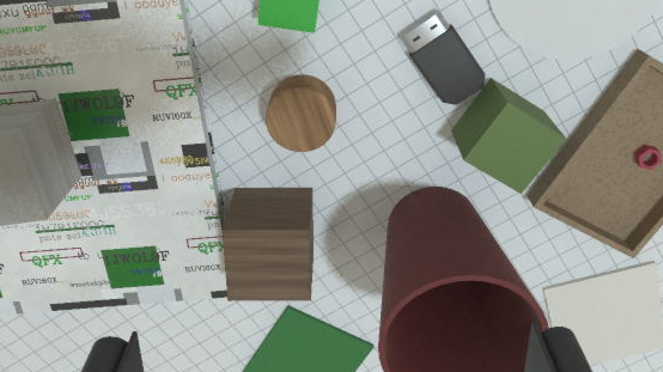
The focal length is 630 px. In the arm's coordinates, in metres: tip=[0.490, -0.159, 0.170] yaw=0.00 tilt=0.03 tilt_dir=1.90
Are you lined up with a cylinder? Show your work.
Cylinder: at (302, 113)
Going straight down, the gripper lands at: (336, 40)
Offset right in the image ≈ -0.020 m
Offset up in the image ≈ -0.035 m
Image right, in the arm's axes = (cos(yaw), sin(yaw)) = (cos(0.00), sin(0.00)) = (1.000, 0.000)
Image up, in the arm's axes = (-sin(yaw), cos(yaw)) = (0.000, 1.000)
Move = offset right × image right + offset up × image up = -0.020 × (1.000, 0.000) + (-0.035) × (0.000, 1.000) = (-0.020, -0.035) m
Target = tip + move = (0.490, -0.159) + (-0.020, -0.035) = (0.470, -0.194) m
Length of the move = √((-0.020)² + (-0.035)²) = 0.040 m
Lined up (within 0.02 m)? 0.040 ≥ 0.02, so no
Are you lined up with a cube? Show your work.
Cube: at (506, 136)
Going straight down, the gripper lands at: (336, 40)
Offset right in the image ≈ 0.091 m
Offset up in the image ≈ -0.043 m
Image right, in the arm's axes = (cos(yaw), sin(yaw)) = (cos(0.00), sin(0.00)) = (1.000, 0.000)
Image up, in the arm's axes = (-sin(yaw), cos(yaw)) = (0.000, 1.000)
Move = offset right × image right + offset up × image up = 0.091 × (1.000, 0.000) + (-0.043) × (0.000, 1.000) = (0.091, -0.043) m
Target = tip + move = (0.490, -0.159) + (0.091, -0.043) = (0.581, -0.202) m
Length of the move = √(0.091² + (-0.043)²) = 0.101 m
Lined up (within 0.02 m)? 0.101 ≥ 0.02, so no
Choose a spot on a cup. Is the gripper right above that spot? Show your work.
Cup: at (457, 319)
Going straight down, the gripper lands at: (336, 40)
Offset right in the image ≈ 0.069 m
Offset up in the image ≈ -0.155 m
Image right, in the arm's axes = (cos(yaw), sin(yaw)) = (cos(0.00), sin(0.00)) = (1.000, 0.000)
Image up, in the arm's axes = (-sin(yaw), cos(yaw)) = (0.000, 1.000)
Move = offset right × image right + offset up × image up = 0.069 × (1.000, 0.000) + (-0.155) × (0.000, 1.000) = (0.069, -0.155) m
Target = tip + move = (0.490, -0.159) + (0.069, -0.155) = (0.559, -0.314) m
Length of the move = √(0.069² + (-0.155)²) = 0.170 m
Lined up (within 0.02 m)? 0.170 ≥ 0.02, so no
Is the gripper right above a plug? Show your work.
Plug: at (443, 59)
Going straight down, the gripper lands at: (336, 40)
Offset right in the image ≈ 0.059 m
Offset up in the image ≈ -0.008 m
Image right, in the arm's axes = (cos(yaw), sin(yaw)) = (cos(0.00), sin(0.00)) = (1.000, 0.000)
Image up, in the arm's axes = (-sin(yaw), cos(yaw)) = (0.000, 1.000)
Move = offset right × image right + offset up × image up = 0.059 × (1.000, 0.000) + (-0.008) × (0.000, 1.000) = (0.059, -0.008) m
Target = tip + move = (0.490, -0.159) + (0.059, -0.008) = (0.549, -0.167) m
Length of the move = √(0.059² + (-0.008)²) = 0.060 m
Lined up (within 0.02 m)? 0.060 ≥ 0.02, so no
